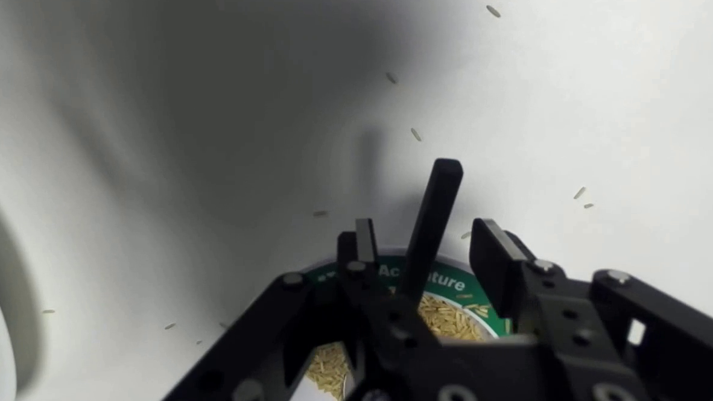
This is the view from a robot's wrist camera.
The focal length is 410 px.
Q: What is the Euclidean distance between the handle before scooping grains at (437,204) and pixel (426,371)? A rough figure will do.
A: 89 mm.
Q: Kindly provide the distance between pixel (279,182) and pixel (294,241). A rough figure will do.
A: 36 mm.
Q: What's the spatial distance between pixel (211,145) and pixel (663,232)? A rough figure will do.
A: 246 mm.
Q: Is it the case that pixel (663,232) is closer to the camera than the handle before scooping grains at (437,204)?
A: No.
